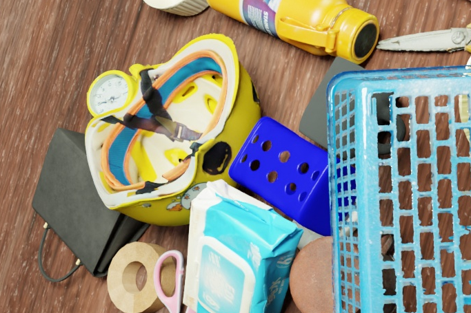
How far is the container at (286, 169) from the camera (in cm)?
69.7
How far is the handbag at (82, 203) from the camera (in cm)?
88.9
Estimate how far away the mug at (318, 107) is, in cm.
70.4
